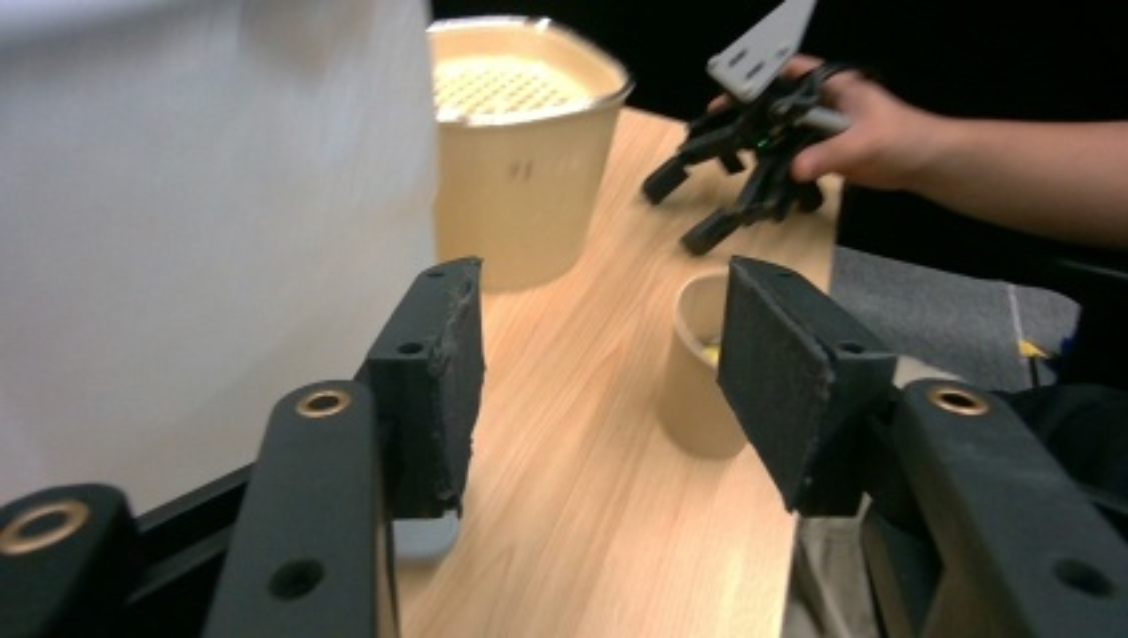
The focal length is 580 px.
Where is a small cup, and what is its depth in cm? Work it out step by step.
Pixel: (695, 413)
Endpoints: (686, 286), (705, 455)
Size in the image = √((705 − 686)² + (455 − 286)²) = 170 px
Actual size ≈ 9.2 cm
Depth = focal length × actual size ÷ size in the image = 580 × 9.2 ÷ 170 = 31.4 cm
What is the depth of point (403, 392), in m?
0.077
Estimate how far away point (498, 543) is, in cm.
27.0
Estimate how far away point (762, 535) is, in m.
0.285
